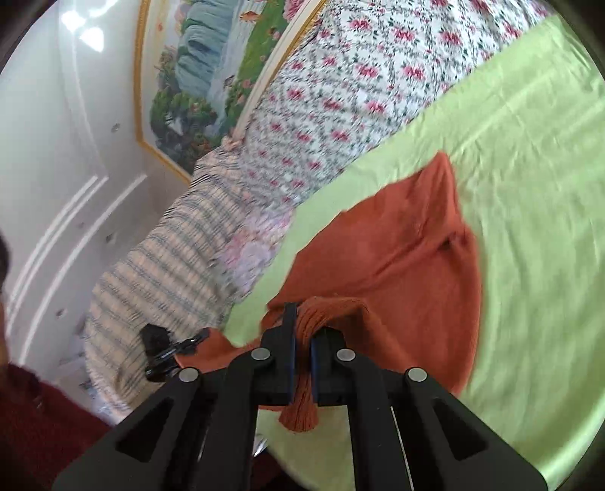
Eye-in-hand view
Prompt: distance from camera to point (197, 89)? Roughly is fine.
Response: 943 mm

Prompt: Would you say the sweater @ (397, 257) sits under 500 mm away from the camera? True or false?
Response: True

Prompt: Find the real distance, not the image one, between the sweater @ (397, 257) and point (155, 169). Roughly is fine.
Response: 2340 mm

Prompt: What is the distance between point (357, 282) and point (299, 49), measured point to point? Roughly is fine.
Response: 687 mm

